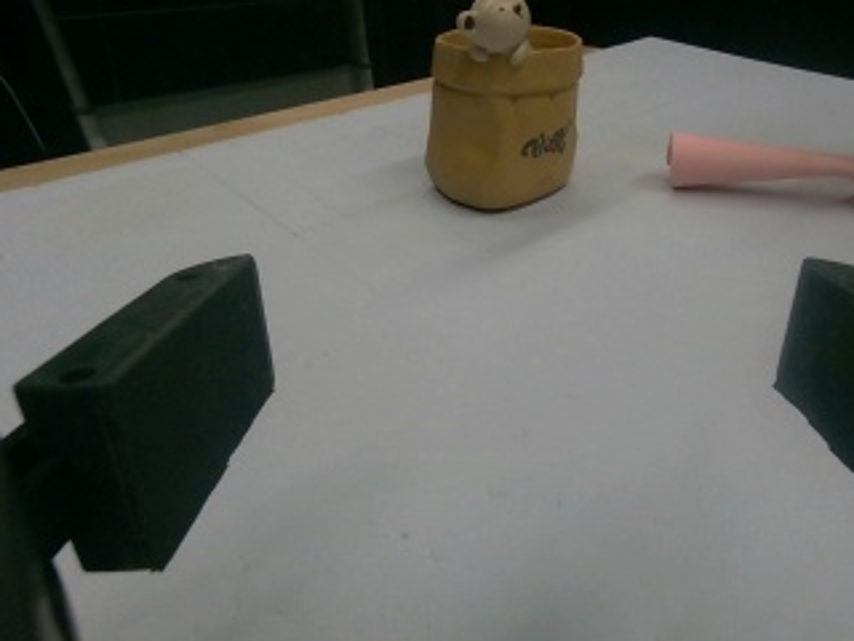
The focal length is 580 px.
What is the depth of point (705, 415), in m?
0.19
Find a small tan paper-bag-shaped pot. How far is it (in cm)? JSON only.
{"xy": [503, 110], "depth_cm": 27.3}
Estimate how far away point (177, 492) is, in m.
0.07
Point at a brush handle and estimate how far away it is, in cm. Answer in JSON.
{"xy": [711, 161], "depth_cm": 31.7}
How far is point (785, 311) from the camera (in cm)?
23.8
